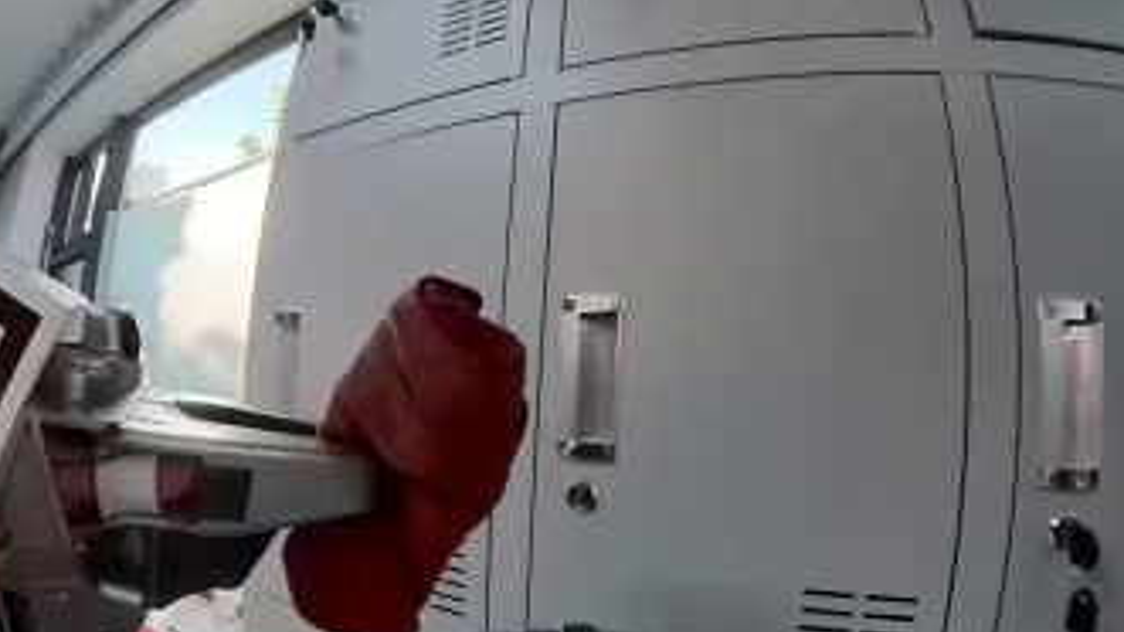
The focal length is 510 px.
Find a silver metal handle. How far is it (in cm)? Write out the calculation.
Position in the image: (595, 348)
Endpoints: (586, 461), (594, 294)
Size in the image = sqrt((594 - 586)^2 + (461 - 294)^2) = 167 px
Actual size: about 10.6 cm
Depth = focal length * actual size / size in the image = 510 * 10.6 / 167 = 32.4 cm
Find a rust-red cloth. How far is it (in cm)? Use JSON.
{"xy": [429, 395], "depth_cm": 15.3}
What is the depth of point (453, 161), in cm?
37.8
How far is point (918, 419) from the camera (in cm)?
25.1
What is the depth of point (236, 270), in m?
1.594
